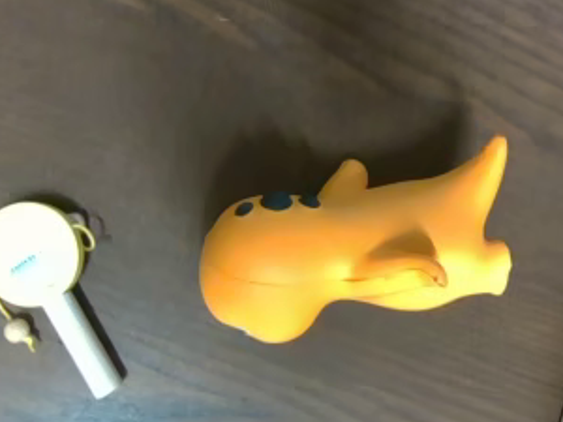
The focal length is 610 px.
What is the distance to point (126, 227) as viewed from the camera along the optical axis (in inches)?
12.18

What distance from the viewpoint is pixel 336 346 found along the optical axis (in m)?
0.32

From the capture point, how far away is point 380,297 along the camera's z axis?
0.858 feet

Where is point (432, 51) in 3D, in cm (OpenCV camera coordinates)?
(8.4, -8.8, 34.5)

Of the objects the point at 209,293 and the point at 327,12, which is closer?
the point at 209,293

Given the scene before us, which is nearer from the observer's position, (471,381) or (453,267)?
(453,267)

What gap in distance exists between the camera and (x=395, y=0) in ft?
1.14

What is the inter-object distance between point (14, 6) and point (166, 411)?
0.22 meters

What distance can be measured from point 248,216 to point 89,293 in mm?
102

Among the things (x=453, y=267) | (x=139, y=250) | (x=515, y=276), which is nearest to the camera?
(x=453, y=267)

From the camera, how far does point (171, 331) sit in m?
0.30

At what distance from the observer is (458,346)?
324 mm

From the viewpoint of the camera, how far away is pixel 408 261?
0.807 feet

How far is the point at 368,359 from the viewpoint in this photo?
0.32 meters

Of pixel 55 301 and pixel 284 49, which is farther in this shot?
pixel 284 49

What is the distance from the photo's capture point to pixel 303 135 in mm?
328

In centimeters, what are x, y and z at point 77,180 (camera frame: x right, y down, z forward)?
(-10.4, -1.5, 31.0)

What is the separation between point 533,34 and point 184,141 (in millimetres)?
207

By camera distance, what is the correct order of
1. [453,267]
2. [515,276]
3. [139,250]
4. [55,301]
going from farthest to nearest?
[515,276] > [139,250] > [55,301] > [453,267]

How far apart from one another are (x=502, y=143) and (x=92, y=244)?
0.656 feet

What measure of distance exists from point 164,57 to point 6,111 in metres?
0.09

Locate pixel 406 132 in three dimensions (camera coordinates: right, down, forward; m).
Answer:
(0.068, -0.042, 0.336)
